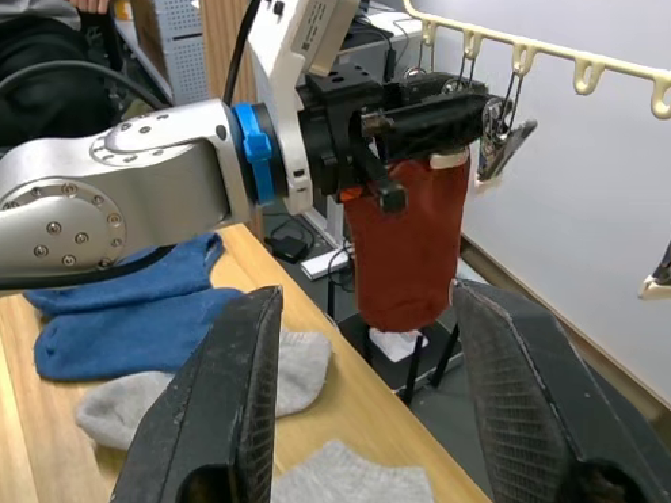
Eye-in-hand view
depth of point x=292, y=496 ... 33.0 cm.
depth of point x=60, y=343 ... 41.5 cm.
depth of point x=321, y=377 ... 38.9 cm.
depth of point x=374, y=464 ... 34.8 cm.
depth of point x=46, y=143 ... 23.6 cm.
